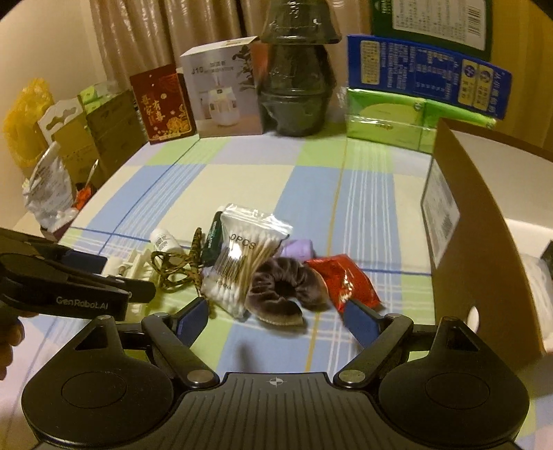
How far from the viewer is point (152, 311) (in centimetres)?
21.8

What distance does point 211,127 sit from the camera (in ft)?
1.46

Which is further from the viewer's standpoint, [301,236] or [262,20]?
[262,20]

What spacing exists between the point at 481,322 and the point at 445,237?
0.317ft

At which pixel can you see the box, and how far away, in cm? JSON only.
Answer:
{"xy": [484, 242], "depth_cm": 11.6}

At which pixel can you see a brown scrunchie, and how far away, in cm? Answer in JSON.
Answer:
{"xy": [283, 287], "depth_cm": 19.5}

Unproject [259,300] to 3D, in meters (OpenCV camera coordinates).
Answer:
(-0.012, 0.043, 0.182)

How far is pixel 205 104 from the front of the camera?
1.337ft

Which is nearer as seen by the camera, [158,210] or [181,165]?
[158,210]

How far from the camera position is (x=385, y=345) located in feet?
0.23

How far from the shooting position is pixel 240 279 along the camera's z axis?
20.7cm

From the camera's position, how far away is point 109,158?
0.90 meters

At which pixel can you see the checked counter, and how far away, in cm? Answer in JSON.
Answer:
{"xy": [311, 194], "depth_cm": 30.8}

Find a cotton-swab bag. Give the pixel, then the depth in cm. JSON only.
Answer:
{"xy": [242, 256], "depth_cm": 21.2}

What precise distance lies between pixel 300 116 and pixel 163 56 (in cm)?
124.7

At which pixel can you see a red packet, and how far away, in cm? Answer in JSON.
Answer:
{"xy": [346, 280], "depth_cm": 18.9}

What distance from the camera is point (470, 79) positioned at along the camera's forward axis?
0.24 metres

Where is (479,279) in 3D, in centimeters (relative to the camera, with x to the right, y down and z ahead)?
(12.0, 2.3, 11.6)

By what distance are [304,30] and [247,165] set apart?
0.22m

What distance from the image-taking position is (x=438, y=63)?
25.2 cm

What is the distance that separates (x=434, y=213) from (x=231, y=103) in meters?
0.36

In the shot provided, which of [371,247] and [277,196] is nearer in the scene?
[371,247]
